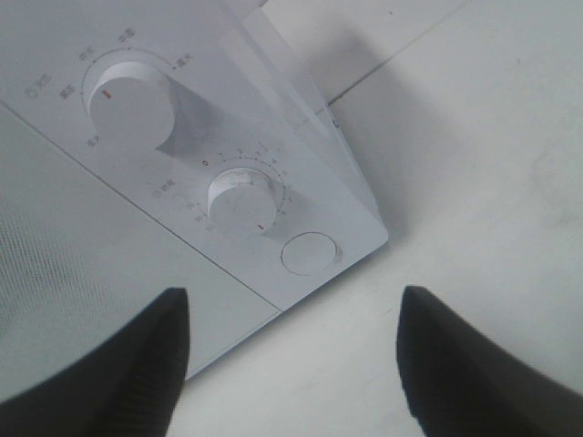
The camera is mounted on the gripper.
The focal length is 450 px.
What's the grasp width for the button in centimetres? 3.6 centimeters
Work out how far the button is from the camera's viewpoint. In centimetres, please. 28.5 centimeters
